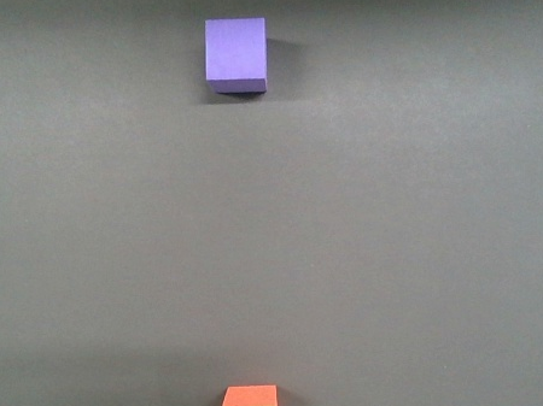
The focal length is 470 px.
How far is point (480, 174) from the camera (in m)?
0.530
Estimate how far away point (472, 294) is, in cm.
54.8
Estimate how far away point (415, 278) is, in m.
0.550
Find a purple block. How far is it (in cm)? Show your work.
Location: (237, 42)
Endpoints: (205, 55), (266, 55)
Span in pixels = 266 - 205 = 61 px
Actual span ~ 6.3 cm
Depth = focal length * actual span / span in pixels = 470 * 6.3 / 61 = 48.5 cm
